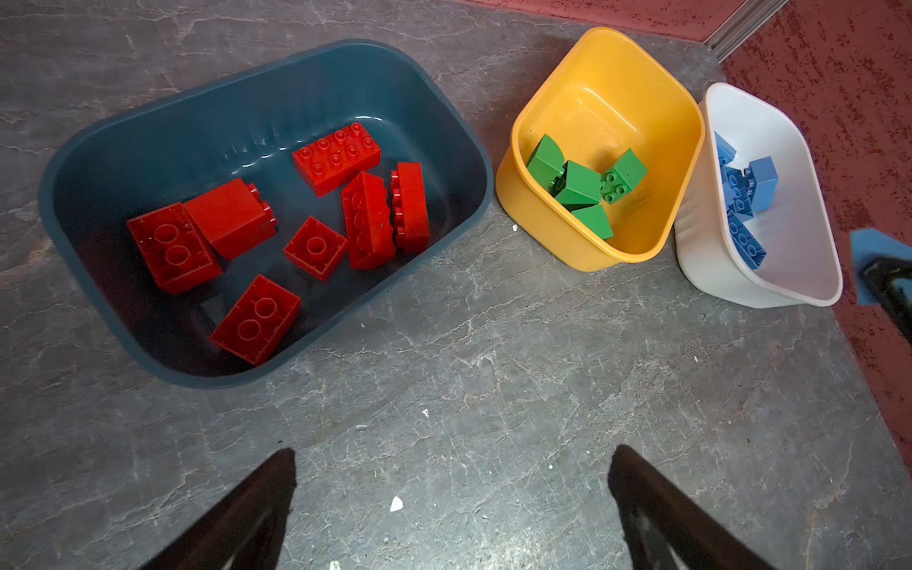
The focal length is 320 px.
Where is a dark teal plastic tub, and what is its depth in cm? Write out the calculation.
Location: (147, 159)
Opposite edges: (96, 307), (429, 77)
Span in the image = sqrt((429 - 96)^2 + (307 - 77)^2) = 405 px
Real span ≈ 24.5 cm
Distance from the camera = focal length * real span / span in the image = 320 * 24.5 / 405 = 19.4 cm
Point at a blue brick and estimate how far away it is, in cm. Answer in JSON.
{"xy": [761, 176], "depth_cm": 37.8}
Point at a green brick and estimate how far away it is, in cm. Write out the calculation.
Location: (546, 161)
Opposite edges: (533, 151), (562, 174)
Span in the image = sqrt((562 - 533)^2 + (174 - 151)^2) = 37 px
Real span ≈ 3.5 cm
Distance from the camera = focal length * real span / span in the image = 320 * 3.5 / 37 = 30.3 cm
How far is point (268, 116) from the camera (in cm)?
24.1
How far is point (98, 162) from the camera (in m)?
0.182
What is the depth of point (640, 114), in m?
0.390
